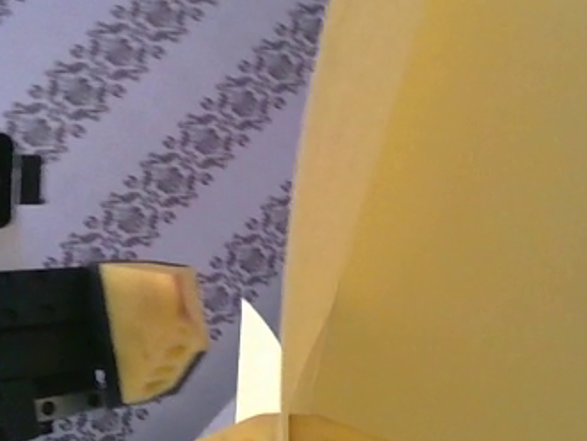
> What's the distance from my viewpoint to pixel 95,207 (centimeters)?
73.8 centimeters
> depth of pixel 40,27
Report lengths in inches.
27.4 inches
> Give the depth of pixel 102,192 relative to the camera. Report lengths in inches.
29.1 inches
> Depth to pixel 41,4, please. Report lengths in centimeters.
69.3 centimeters
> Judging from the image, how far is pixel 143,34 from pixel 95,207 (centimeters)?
19.0 centimeters
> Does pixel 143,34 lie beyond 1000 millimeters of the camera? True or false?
false
